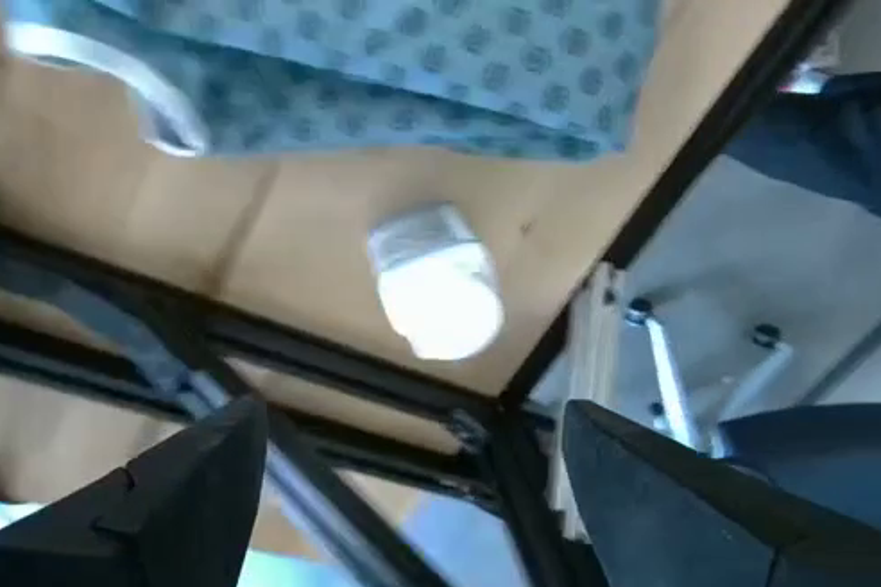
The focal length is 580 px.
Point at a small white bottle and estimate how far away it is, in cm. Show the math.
Location: (434, 285)
Edges: (379, 303), (493, 265)
Apparent size = sqrt((493 - 379)^2 + (303 - 265)^2) = 120 px
Real size: about 5.2 cm
Distance = focal length * real size / apparent size = 580 * 5.2 / 120 = 25.1 cm
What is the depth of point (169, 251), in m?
0.29
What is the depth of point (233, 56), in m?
0.21
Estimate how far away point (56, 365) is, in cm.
29.4
